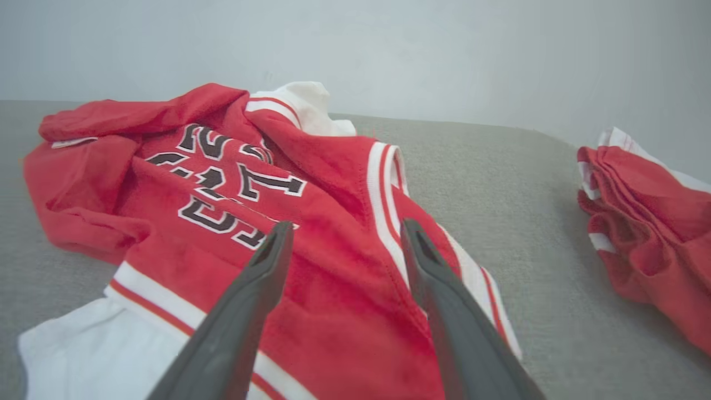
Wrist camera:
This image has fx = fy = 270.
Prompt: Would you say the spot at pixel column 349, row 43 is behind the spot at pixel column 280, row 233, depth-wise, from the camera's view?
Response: Yes.

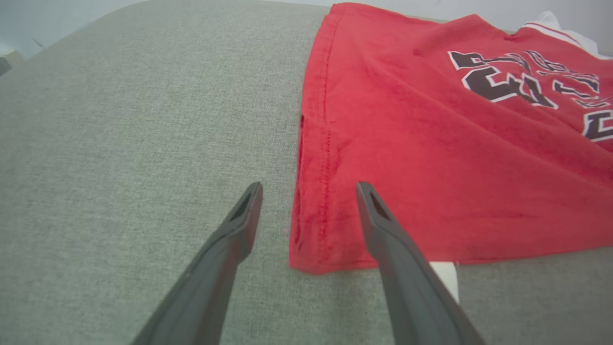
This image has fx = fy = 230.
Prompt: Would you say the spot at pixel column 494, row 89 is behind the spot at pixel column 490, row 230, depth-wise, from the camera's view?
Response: Yes.

